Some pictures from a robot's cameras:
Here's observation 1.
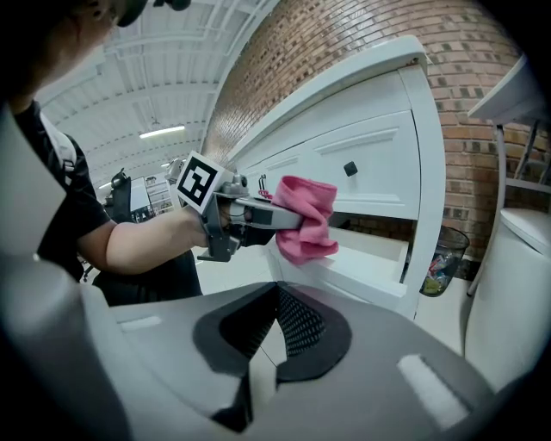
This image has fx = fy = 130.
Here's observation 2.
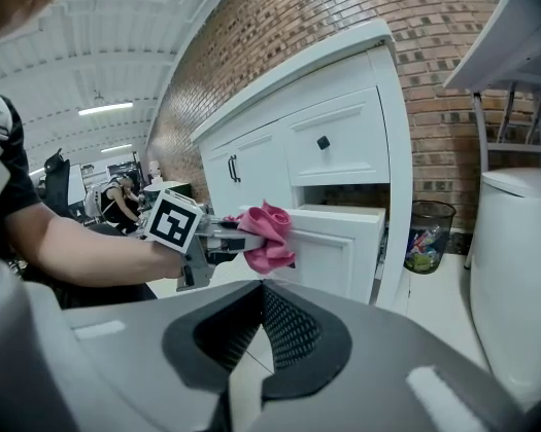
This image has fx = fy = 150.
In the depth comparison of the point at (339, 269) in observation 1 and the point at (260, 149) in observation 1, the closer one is the point at (339, 269) in observation 1.
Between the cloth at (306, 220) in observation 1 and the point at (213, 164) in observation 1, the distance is 14.0 centimetres.
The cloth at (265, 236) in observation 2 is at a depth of 25.5 centimetres.
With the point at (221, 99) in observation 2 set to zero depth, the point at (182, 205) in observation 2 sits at -107.4 centimetres.
